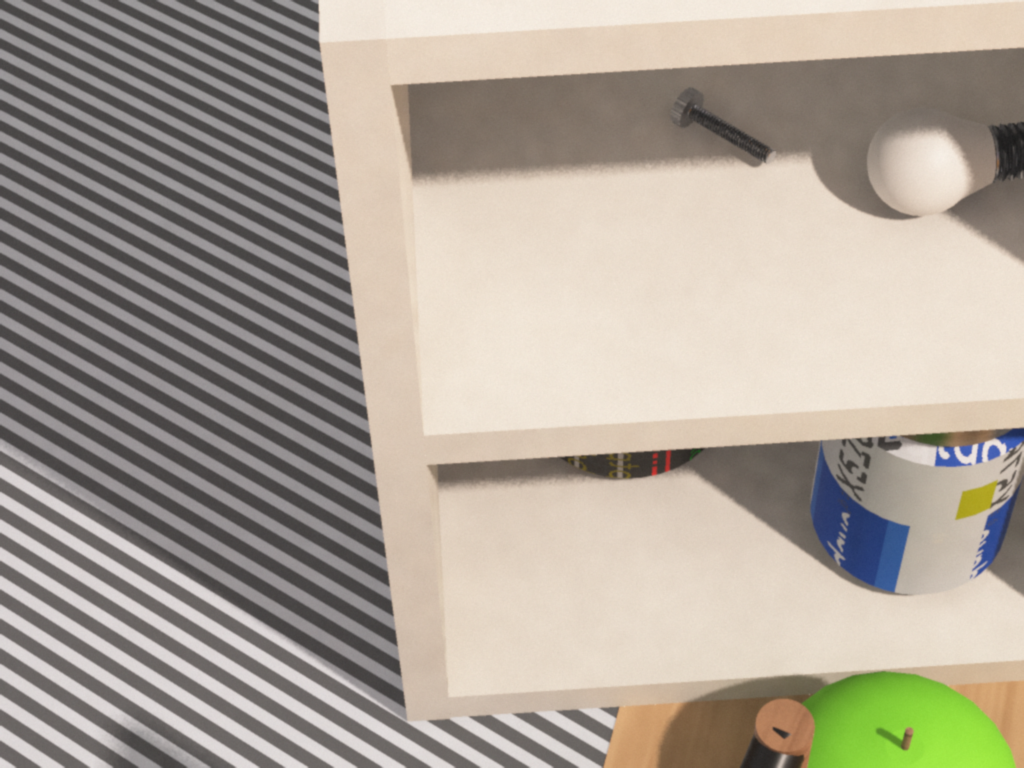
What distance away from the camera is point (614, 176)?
0.653 meters

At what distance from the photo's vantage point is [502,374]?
61.1cm

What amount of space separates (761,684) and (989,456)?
115mm

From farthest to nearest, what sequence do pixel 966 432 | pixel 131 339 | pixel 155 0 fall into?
pixel 155 0 > pixel 131 339 > pixel 966 432

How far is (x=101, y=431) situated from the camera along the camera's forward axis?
2.646 ft

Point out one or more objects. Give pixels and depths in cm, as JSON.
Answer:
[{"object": "bulb", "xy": [940, 159], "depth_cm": 61.8}]

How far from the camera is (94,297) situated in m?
0.843

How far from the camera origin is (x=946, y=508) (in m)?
0.692

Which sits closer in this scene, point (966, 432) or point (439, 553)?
point (966, 432)

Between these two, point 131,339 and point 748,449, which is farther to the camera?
point 131,339

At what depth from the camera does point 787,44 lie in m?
0.486

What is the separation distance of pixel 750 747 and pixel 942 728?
0.217 metres

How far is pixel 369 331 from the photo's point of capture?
56.0 cm

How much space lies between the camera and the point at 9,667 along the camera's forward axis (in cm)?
75.0

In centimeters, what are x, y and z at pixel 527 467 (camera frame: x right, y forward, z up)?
(0.5, 77.5, -2.9)

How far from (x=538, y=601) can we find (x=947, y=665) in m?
0.137

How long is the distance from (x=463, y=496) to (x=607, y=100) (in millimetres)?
166

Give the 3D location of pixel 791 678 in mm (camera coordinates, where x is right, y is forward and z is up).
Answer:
(92, 727, -97)
